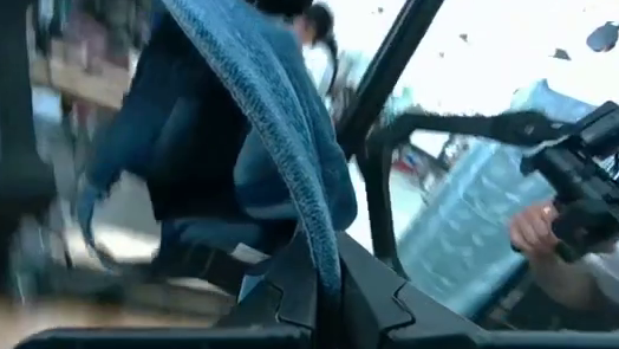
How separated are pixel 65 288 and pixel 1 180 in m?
0.172

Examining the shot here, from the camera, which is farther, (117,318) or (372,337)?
(117,318)

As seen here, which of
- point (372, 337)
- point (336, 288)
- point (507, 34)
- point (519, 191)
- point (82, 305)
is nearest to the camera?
point (372, 337)

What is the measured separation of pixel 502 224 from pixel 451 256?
1.052 ft

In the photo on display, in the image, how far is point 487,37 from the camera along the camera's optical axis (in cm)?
312.5

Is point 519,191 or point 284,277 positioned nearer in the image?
point 284,277

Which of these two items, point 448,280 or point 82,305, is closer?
point 82,305

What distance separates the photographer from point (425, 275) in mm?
2311

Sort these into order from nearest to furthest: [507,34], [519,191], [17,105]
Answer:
[17,105] → [519,191] → [507,34]

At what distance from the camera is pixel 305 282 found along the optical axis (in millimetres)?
74

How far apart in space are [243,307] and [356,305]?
0.020m

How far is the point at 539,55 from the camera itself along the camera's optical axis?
302.3 cm

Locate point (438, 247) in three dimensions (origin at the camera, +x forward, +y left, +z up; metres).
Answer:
(2.264, -0.751, -0.430)

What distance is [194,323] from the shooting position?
567mm

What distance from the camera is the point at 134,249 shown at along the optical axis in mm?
637

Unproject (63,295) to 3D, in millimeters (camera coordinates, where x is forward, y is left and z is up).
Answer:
(484, 331, -162)

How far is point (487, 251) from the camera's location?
84.17 inches

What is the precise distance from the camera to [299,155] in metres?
0.087

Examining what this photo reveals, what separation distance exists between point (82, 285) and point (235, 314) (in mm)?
542

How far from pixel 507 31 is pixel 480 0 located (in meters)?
0.321

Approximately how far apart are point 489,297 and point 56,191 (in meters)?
2.238

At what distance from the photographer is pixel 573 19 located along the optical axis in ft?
9.652

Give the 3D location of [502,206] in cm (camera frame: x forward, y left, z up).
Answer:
(207.4, -101.7, -17.1)
